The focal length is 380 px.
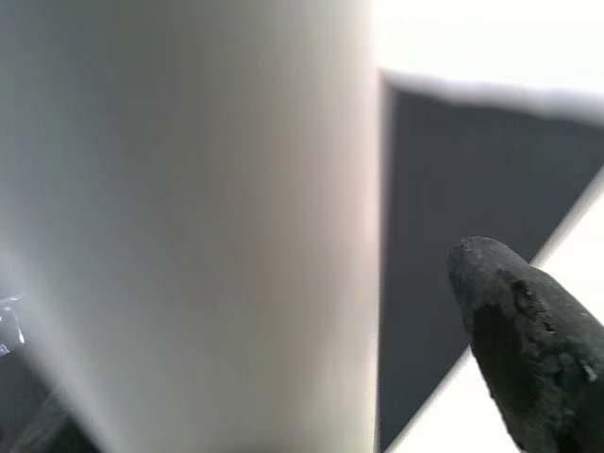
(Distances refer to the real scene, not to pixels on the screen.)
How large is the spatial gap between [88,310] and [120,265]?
0.016m

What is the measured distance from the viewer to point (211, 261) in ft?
0.300

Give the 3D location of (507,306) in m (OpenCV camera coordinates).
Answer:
(0.038, 0.016, 0.070)

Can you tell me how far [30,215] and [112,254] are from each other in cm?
1.8

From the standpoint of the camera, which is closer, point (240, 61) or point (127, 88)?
point (127, 88)

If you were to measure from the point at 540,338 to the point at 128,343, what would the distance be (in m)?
0.089

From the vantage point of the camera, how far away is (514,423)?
0.067 meters

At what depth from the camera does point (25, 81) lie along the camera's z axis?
5.0 cm

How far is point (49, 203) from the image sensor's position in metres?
0.079

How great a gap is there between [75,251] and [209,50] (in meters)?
0.054

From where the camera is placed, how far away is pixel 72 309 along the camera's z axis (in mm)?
92

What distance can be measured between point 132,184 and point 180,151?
1.4cm

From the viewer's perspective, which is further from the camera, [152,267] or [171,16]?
[152,267]

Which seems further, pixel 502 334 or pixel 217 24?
pixel 217 24

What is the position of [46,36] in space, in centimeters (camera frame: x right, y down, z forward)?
(-3.2, -2.3, 4.8)

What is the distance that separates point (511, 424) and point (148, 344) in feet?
0.263

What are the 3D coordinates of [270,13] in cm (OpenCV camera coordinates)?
(-1.1, -6.9, 12.6)

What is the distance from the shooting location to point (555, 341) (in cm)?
6.3

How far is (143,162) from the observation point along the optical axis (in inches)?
3.03

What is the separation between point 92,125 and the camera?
0.066 meters

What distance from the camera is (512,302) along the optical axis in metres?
0.070
